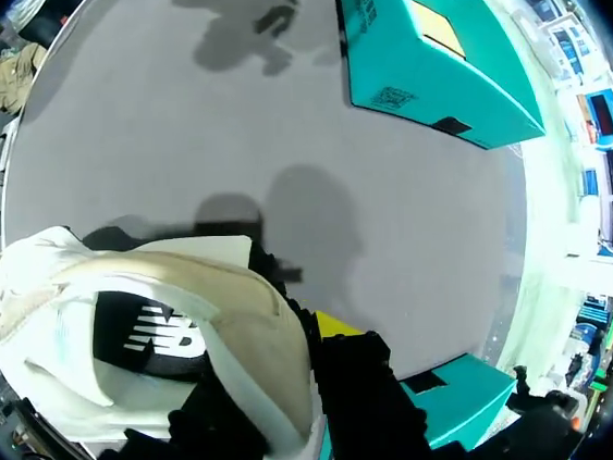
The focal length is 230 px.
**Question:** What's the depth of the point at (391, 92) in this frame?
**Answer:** 8.3in

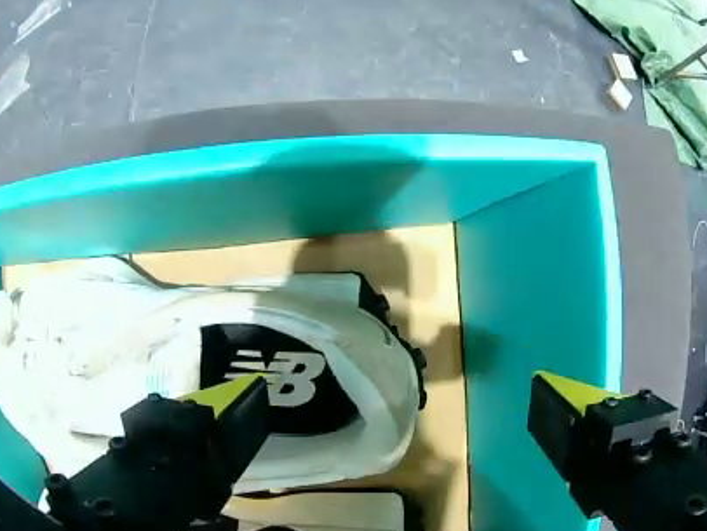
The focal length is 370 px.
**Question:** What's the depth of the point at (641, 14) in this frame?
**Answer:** 44.0in

